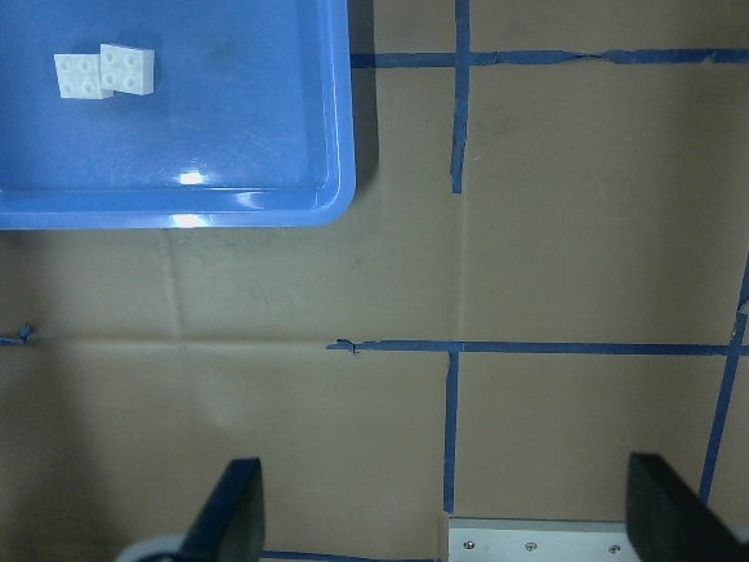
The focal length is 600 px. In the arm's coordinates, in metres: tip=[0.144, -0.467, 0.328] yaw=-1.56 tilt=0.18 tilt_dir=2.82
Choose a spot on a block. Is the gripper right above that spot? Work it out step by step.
Block: at (126, 66)
Going straight down, the gripper lands at: (436, 206)
Gap right in the image ≈ -0.227 m
Gap up in the image ≈ 0.112 m
Image right, in the arm's axes = (cos(yaw), sin(yaw)) = (cos(-1.56), sin(-1.56)) = (0.011, -1.000)
Image up, in the arm's axes = (-sin(yaw), cos(yaw)) = (1.000, 0.011)
Move = gap right · image right + gap up · image up = -0.227 · (0.011, -1.000) + 0.112 · (1.000, 0.011) = (0.110, 0.228) m
Target = tip + move = (0.144, -0.467) + (0.110, 0.228) = (0.254, -0.239) m
Distance to move = √(0.110² + 0.228²) = 0.253 m
Lined up (within 0.02 m)? 0.253 ≥ 0.02, so no
